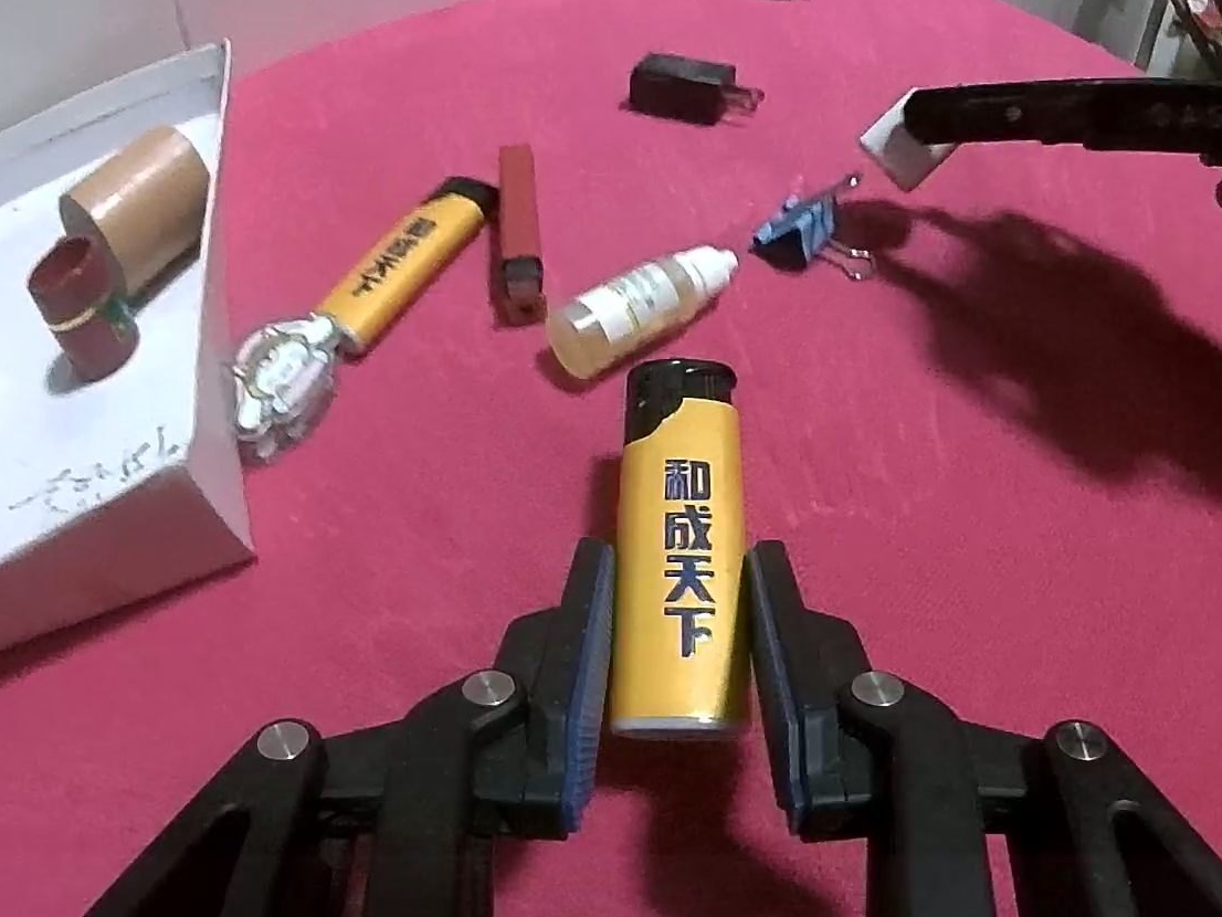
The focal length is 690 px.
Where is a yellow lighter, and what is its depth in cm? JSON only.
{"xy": [683, 552], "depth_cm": 11.7}
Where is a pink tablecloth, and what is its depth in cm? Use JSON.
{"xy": [1018, 564], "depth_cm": 15.6}
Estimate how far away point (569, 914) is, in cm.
10.1
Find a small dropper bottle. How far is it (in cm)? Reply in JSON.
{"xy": [636, 309], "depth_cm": 18.1}
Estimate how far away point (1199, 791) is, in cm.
11.2
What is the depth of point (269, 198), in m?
0.24
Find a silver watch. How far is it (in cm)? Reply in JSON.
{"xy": [283, 381], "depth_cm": 16.0}
